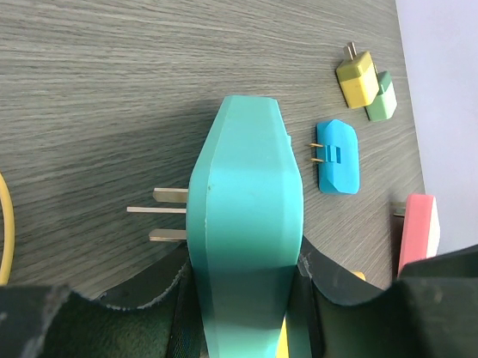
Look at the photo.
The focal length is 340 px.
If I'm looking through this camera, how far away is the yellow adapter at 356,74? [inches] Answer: 12.7 inches
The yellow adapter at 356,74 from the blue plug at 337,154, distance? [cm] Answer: 8.9 centimetres
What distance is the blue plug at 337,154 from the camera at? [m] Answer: 0.295 metres
